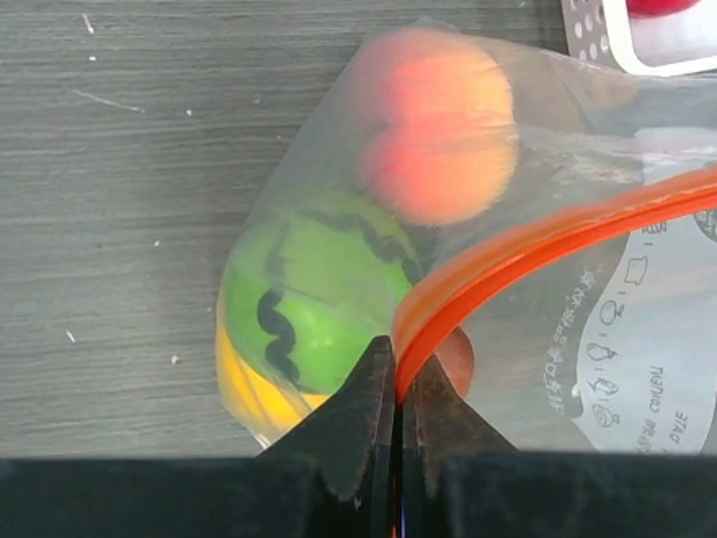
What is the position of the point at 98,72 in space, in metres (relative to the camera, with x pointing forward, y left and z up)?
(0.348, 0.137, 0.103)

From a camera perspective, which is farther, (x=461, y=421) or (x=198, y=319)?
(x=198, y=319)

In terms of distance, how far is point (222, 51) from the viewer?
1.152 feet

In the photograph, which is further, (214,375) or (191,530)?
(214,375)

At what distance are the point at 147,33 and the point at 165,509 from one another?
0.36 m

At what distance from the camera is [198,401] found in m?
0.37

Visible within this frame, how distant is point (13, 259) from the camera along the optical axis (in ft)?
1.16

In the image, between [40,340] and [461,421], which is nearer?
[461,421]

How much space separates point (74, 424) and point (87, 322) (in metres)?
0.06

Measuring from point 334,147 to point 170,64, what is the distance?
0.10 m

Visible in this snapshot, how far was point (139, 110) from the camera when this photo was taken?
351 millimetres

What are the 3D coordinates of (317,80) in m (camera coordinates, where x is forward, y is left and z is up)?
(0.356, 0.022, 0.103)

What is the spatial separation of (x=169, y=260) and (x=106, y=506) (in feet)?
1.11

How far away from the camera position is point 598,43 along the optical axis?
29.9 centimetres

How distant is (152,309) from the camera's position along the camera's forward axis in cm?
36.2

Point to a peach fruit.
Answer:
[438, 130]

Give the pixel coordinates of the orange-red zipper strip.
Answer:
(618,203)

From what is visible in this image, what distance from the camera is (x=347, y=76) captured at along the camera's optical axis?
1.158ft

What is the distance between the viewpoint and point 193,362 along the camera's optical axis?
36.6cm
